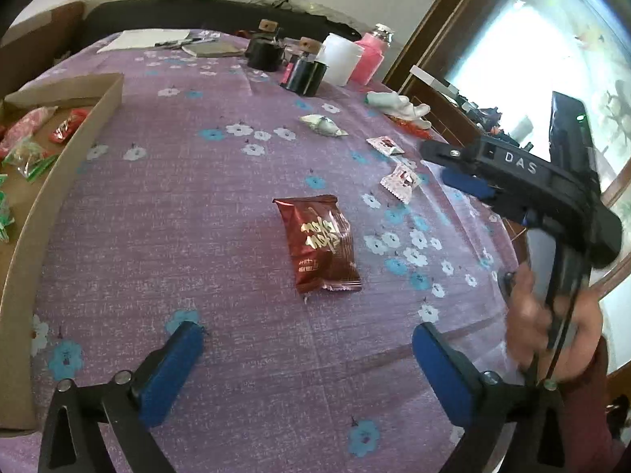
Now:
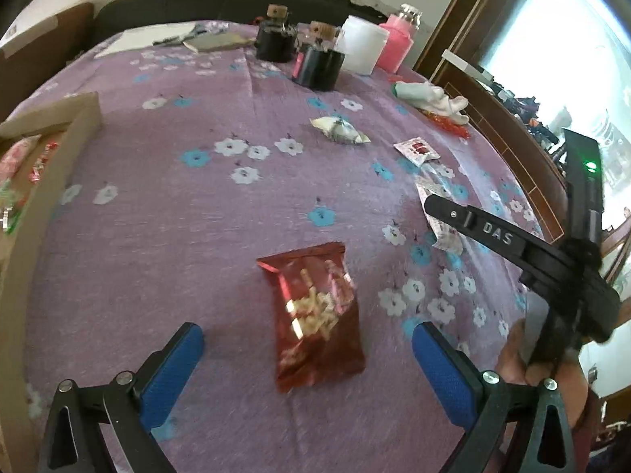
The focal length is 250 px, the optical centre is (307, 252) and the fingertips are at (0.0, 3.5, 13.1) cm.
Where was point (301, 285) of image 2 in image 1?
[310, 214]
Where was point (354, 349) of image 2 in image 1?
[353, 269]
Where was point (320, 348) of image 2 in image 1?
[329, 261]
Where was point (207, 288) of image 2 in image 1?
[231, 221]
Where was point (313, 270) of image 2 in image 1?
[316, 208]
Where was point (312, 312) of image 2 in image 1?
[321, 231]
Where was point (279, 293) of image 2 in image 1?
[294, 220]
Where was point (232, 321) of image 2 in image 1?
[254, 245]
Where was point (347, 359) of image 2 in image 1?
[348, 277]
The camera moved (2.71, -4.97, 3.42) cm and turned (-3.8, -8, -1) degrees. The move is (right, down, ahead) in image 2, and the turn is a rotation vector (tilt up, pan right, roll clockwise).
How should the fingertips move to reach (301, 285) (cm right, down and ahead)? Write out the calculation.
In image 1: (310, 214)
Lens distortion: small
With the camera's turn undone = (310, 214) rotated by (3.8, 8, 1) degrees = (346, 197)
Parallax in y = 197 - 285 = -88 px
Pixels from centre = 197 - 252 = -55 px
Depth = (focal length * move down - pixels from centre * move ahead) / parallax = (250 * (-4.97) - (-55) * 3.42) / (-88) = (-1242.5 - (-188.1)) / (-88) = -1054.4 / (-88) = 12.0 cm
Right of the camera = (x - centre x) * depth / focal length = (301 - 307) * 12.0 / 250 = -0.3 cm
Down from the camera = (y - centre y) * depth / focal length = (285 - 252) * 12.0 / 250 = 1.6 cm
From the fingertips = (right, down, depth) - fingertips = (-0.3, 1.6, 12.0) - (0.0, 3.5, 13.1) = (-0.3, -1.9, -1.1) cm
Is that point where the fingertips would close? no
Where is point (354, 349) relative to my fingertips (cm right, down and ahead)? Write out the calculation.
In image 1: (353, 269)
Lens distortion: small
With the camera's turn undone = (353, 269) rotated by (3.8, 8, 1) degrees = (390, 254)
Parallax in y = 254 - 349 = -95 px
Pixels from centre = 254 - 252 = 2 px
Depth = (focal length * move down - pixels from centre * move ahead) / parallax = (250 * (-4.97) - 2 * 3.42) / (-95) = (-1242.5 - 6.84) / (-95) = -1249.34 / (-95) = 13.2 cm
Right of the camera: about 2.6 cm
Down from the camera: about 5.5 cm
From the fingertips = (right, down, depth) - fingertips = (2.6, 5.5, 13.2) - (0.0, 3.5, 13.1) = (2.6, 2.0, 0.1) cm
Is that point where the fingertips would close? no
